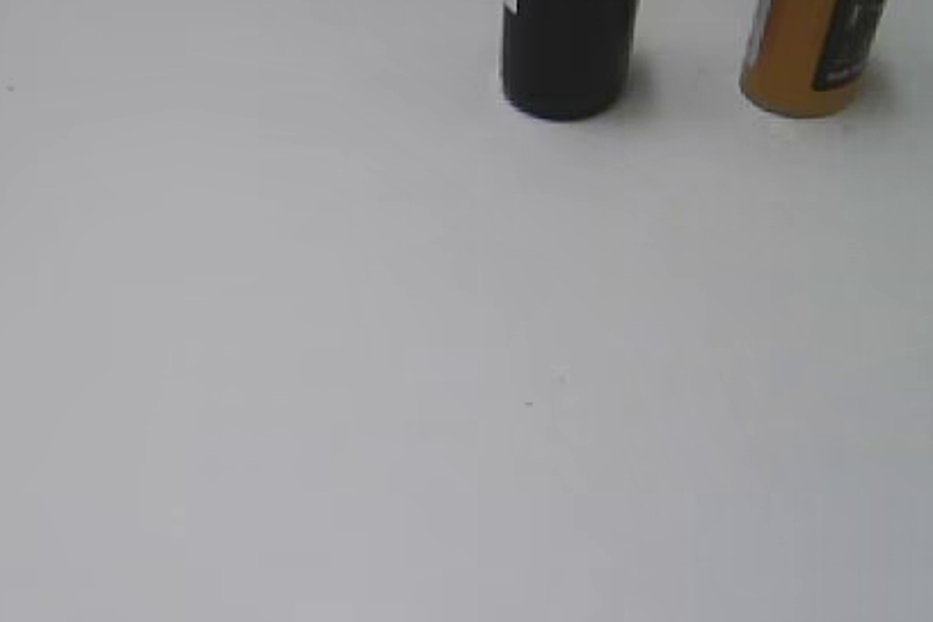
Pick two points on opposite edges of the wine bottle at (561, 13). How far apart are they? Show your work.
Real span: about 5.6 cm
Endpoints: (505, 11), (635, 16)
Span in pixels = sqrt((635 - 505)^2 + (16 - 11)^2) = 130 px
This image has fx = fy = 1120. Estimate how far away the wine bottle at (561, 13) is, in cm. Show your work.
Distance from the camera = focal length * real span / span in pixels = 1120 * 5.6 / 130 = 48.2 cm
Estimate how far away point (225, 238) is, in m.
0.487
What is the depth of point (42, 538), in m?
0.392
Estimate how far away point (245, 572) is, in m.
0.377
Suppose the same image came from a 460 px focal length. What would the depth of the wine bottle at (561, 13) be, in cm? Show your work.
Distance from the camera = focal length * real span / span in pixels = 460 * 5.6 / 130 = 19.8 cm
